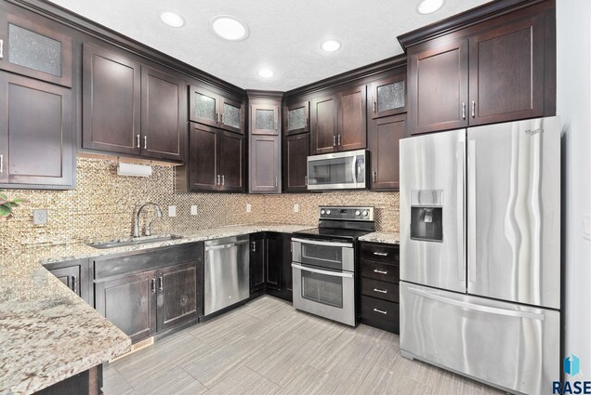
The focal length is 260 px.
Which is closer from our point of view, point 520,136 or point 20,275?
point 20,275

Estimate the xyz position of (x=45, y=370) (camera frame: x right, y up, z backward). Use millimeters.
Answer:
(-546, -377, -579)

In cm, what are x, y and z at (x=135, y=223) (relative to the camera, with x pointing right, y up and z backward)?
(-160, -26, -265)

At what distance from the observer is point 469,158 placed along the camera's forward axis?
5.95 ft

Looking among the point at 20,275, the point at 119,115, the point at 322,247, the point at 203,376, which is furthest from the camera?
the point at 322,247

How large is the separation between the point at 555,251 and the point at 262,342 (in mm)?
2232

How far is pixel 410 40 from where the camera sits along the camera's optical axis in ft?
7.37

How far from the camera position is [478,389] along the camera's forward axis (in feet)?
5.82

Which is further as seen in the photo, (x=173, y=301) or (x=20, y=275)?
(x=173, y=301)

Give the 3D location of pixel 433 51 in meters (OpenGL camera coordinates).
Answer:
(1.14, 1.20, -2.17)

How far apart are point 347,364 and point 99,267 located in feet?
6.62

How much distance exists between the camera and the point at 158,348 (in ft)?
7.46

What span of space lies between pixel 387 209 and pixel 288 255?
1.28 m

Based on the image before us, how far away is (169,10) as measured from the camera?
1.93 meters

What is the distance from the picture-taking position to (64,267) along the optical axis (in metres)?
1.79

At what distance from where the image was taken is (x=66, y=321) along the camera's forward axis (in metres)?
0.81

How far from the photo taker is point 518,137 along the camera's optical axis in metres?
1.66

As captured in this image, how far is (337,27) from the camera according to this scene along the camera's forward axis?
2135mm

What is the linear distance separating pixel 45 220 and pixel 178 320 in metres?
1.37

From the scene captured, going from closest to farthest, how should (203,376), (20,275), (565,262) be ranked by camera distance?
(20,275) < (565,262) < (203,376)

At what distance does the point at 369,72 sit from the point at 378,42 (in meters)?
0.47

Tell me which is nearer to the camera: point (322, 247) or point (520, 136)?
point (520, 136)

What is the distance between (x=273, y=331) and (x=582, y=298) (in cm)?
222
